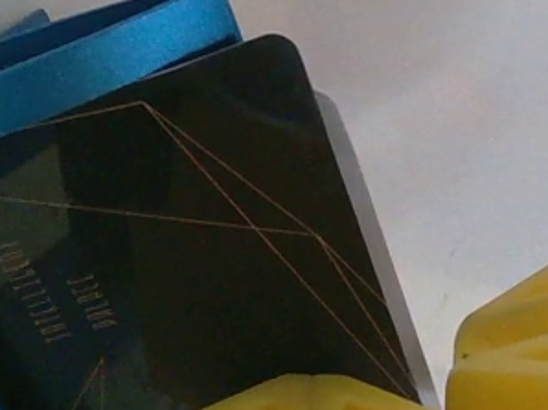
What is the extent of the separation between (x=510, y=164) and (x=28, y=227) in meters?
0.164

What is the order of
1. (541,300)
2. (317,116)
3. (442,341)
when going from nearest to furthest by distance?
(317,116) → (541,300) → (442,341)

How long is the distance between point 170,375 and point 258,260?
18 millimetres

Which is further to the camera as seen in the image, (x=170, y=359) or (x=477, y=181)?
(x=477, y=181)

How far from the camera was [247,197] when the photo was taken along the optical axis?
0.267 feet

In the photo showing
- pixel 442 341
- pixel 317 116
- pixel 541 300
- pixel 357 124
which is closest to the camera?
pixel 317 116

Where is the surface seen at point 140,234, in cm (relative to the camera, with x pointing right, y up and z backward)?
(-1.5, -0.3, -8.2)

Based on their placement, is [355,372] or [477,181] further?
[477,181]

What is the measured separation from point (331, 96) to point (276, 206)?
0.258 feet

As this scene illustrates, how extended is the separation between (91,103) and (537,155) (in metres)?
0.180

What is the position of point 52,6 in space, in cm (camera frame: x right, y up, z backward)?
(-3.4, 3.1, -11.1)

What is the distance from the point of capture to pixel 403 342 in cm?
9.3

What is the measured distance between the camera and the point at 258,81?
76mm

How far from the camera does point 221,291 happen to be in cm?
8.6

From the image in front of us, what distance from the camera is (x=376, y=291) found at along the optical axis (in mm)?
88

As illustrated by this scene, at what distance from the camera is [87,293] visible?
0.276ft

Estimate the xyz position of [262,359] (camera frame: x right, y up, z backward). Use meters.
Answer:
(-0.001, -0.019, -0.091)

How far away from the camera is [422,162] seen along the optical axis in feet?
0.594

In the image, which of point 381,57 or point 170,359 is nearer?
point 170,359

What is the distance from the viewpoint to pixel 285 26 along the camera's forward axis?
0.145m

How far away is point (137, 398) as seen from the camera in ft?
0.297
